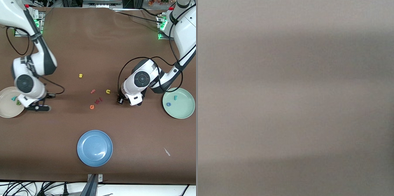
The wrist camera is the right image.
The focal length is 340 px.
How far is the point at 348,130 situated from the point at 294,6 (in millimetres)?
88

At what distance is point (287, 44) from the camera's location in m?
0.209

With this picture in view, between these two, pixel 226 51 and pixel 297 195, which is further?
pixel 297 195

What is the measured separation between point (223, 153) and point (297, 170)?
0.170ft

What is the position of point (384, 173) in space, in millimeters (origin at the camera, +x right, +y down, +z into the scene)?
(63, 54, 243)

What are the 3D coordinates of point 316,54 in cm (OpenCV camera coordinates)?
(1.2, -2.7, 21.3)

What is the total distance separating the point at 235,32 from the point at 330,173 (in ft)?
0.379

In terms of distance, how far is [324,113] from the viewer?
22.5 centimetres

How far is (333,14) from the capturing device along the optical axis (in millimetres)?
208

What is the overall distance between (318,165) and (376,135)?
45 millimetres

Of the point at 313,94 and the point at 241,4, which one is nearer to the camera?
the point at 241,4

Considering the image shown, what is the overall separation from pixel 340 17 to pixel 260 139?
0.306 ft

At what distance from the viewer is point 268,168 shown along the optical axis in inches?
9.07

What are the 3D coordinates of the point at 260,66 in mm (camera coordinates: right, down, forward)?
(-22, -19, 211)

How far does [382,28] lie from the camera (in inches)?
8.43

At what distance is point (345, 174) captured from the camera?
239 mm

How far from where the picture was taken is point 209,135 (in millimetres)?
219

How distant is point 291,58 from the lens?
21.2 centimetres

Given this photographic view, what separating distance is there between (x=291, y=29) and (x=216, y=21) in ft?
0.149

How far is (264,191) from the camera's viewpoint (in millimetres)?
235
